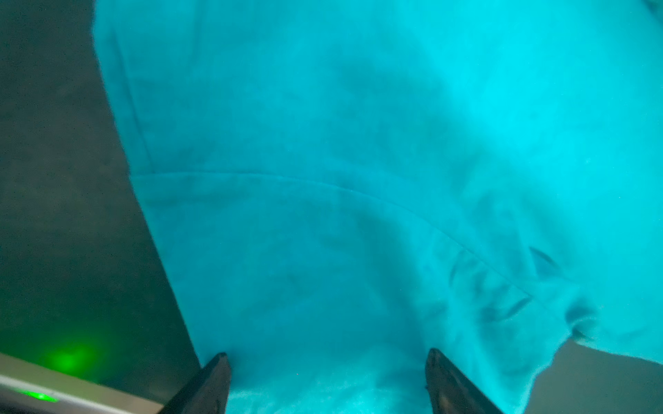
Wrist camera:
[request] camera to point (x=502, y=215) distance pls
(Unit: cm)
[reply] Approximately 9.8 cm.
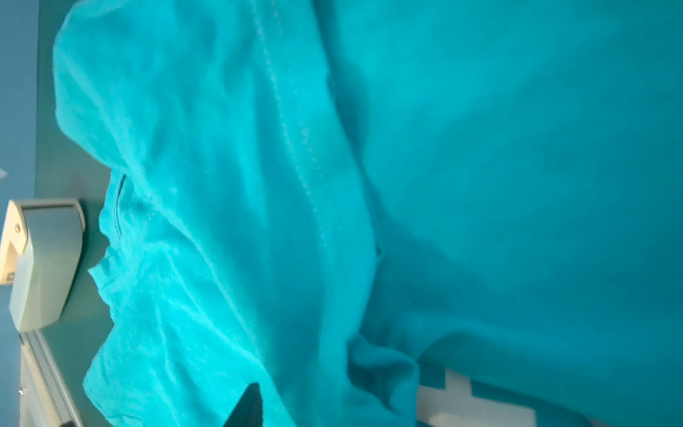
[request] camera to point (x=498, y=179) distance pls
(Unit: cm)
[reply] Approximately 7.2 cm.
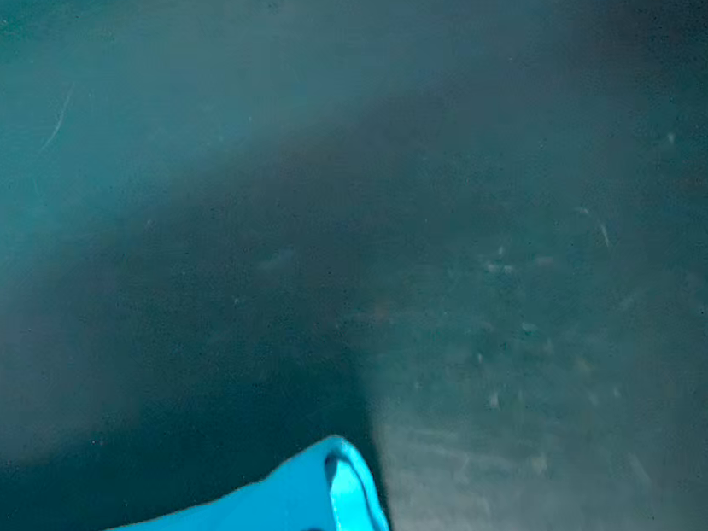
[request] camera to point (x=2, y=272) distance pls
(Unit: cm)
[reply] Approximately 22.2 cm.
